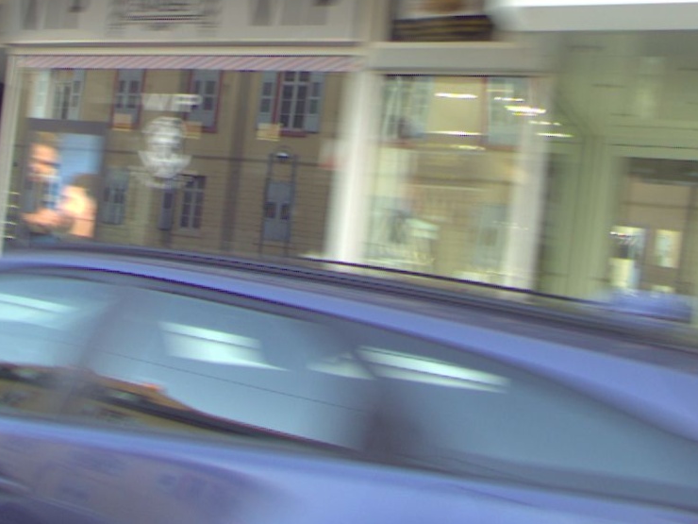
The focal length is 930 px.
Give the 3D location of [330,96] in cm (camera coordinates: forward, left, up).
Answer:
(1217, 28, 206)

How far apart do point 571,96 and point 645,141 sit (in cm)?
168

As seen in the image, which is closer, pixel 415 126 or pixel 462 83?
pixel 462 83

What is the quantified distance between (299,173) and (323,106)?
234cm

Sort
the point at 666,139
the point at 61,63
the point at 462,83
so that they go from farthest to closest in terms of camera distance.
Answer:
the point at 666,139 > the point at 61,63 > the point at 462,83

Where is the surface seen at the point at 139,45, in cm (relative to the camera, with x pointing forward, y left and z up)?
(704, 163, 162)

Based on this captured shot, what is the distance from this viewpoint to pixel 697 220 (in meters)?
10.1

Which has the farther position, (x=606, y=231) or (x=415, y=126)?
(x=606, y=231)

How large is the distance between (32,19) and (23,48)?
0.81 feet

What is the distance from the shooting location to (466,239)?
8561 mm

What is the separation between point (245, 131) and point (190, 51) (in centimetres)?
709

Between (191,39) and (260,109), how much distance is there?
22.9 feet

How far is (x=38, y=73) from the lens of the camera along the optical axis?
764cm

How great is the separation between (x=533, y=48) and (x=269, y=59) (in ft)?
6.82

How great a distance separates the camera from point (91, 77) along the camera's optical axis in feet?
28.1

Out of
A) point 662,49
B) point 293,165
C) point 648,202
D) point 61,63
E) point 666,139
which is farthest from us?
point 293,165

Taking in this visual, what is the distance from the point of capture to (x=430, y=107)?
7.18 metres

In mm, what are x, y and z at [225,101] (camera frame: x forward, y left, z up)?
(13372, 1800, 2238)

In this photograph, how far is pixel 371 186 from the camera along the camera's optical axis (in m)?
6.49

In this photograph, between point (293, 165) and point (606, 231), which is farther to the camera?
point (293, 165)

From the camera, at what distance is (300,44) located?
657 cm

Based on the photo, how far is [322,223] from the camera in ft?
49.1

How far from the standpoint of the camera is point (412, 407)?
3437 millimetres
